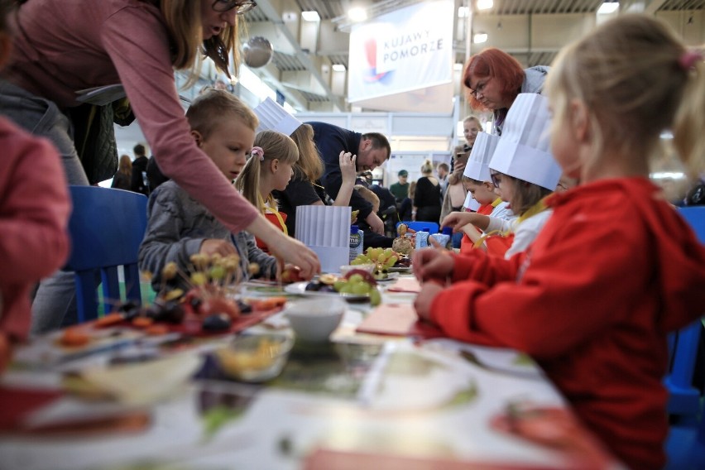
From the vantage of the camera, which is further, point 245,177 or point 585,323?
point 245,177

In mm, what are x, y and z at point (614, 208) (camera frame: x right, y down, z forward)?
(381, -38, 664)

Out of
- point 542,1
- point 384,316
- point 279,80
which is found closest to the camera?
point 384,316

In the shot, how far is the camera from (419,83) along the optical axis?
509 cm

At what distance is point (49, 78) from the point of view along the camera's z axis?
47.7 inches

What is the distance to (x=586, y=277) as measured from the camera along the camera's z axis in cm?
60

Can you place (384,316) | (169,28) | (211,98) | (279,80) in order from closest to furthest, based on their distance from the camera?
1. (384,316)
2. (169,28)
3. (211,98)
4. (279,80)

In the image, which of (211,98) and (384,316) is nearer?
(384,316)

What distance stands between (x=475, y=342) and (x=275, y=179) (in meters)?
1.62

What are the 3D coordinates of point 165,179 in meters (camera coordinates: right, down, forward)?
(-0.85, -0.25, 2.07)

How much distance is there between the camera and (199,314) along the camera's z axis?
82 centimetres

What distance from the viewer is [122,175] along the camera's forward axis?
5.44m

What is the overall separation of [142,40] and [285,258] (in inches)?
24.6

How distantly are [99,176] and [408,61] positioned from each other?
4286 mm

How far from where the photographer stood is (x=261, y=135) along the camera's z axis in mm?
2205

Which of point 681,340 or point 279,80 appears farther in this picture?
point 279,80

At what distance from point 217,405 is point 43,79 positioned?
1.18 m

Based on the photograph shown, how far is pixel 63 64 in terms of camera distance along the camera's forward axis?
3.92 feet

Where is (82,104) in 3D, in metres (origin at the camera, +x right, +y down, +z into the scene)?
(-0.80, -0.39, 1.35)

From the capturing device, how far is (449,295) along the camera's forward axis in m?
0.74

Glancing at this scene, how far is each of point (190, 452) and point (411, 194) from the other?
7537 millimetres

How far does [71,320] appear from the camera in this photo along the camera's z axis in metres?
1.24

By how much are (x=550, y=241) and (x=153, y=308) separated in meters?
0.66
